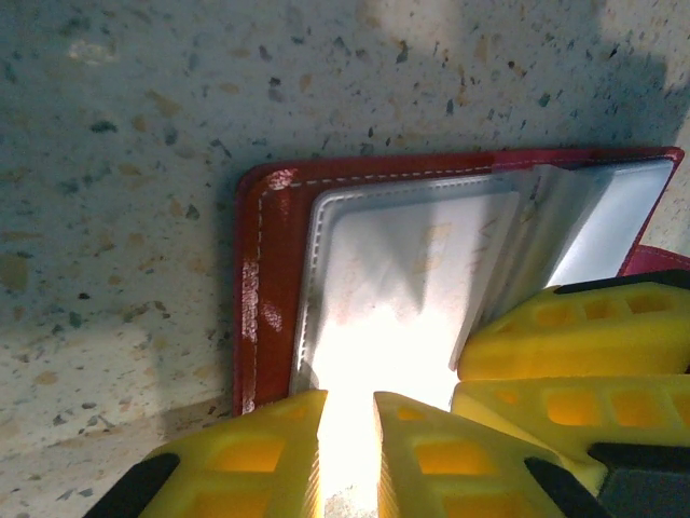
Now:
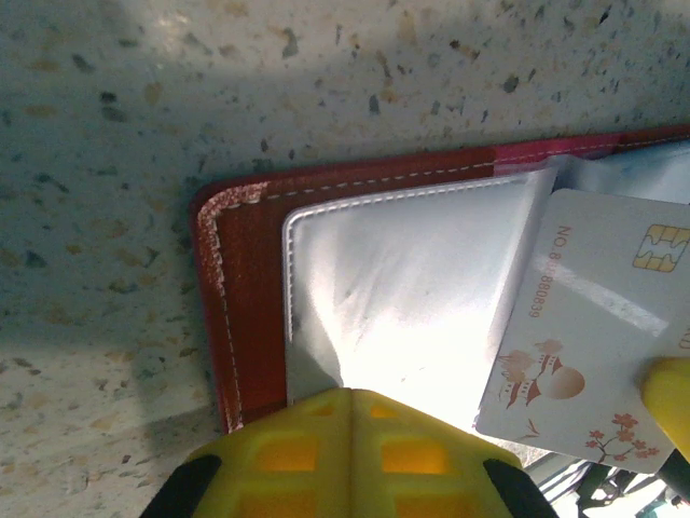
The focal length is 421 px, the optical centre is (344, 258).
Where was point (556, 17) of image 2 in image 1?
[581, 49]
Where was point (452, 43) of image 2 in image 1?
[509, 63]
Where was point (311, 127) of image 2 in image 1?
[404, 121]
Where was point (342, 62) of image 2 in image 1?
[434, 70]
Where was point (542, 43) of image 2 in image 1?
[570, 69]
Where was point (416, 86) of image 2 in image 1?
[481, 95]
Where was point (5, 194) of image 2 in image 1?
[187, 154]
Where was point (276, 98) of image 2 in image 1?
[386, 95]
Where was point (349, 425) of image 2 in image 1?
on the gripper
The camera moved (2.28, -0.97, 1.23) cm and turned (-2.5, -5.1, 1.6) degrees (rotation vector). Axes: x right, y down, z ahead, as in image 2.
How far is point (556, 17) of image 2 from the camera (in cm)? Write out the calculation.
In image 1: (581, 49)
Lens distortion: small
Without the rotation = (581, 49) rotated by (2.5, 5.1, -1.6) degrees = (633, 5)
Parallax in x = 633 - 556 = 77 px
Pixels from centre = 633 - 344 = 289 px
Depth = (focal length · move right - pixels from centre · move ahead) / parallax = (421 · 2.28 - 289 · 1.23) / 77 = (959.88 - 355.47) / 77 = 604.41 / 77 = 7.8 cm
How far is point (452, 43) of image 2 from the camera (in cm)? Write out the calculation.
In image 1: (509, 63)
Lens distortion: small
Without the rotation = (509, 63) rotated by (2.5, 5.1, -1.6) degrees = (552, 26)
Parallax in x = 552 - 452 = 100 px
Pixels from centre = 552 - 344 = 208 px
Depth = (focal length · move right - pixels from centre · move ahead) / parallax = (421 · 2.28 - 208 · 1.23) / 100 = (959.88 - 255.84) / 100 = 704.04 / 100 = 7.0 cm
